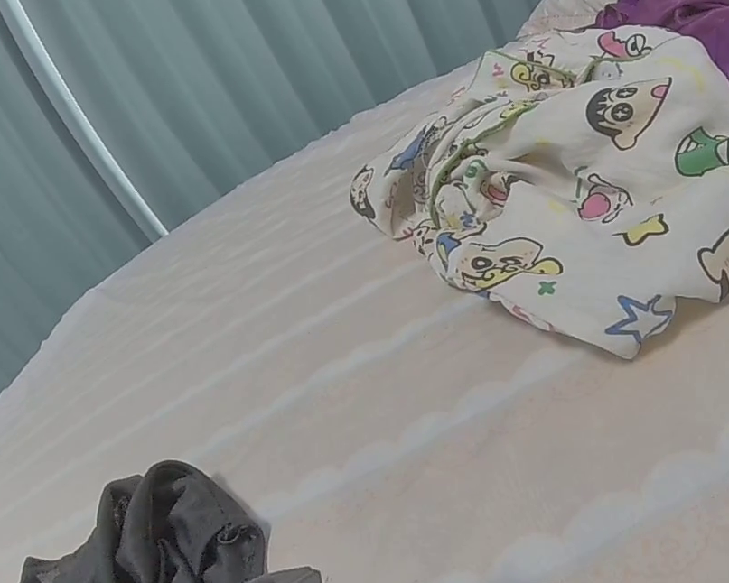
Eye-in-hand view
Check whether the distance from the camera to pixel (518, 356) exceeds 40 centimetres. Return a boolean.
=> False
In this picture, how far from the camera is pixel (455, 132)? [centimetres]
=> 31.4 centimetres
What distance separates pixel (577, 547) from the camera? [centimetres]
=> 12.0 centimetres
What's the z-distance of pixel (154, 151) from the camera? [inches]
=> 61.4 inches
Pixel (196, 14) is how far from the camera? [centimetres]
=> 136.1 centimetres
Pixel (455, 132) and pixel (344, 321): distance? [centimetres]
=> 14.9 centimetres
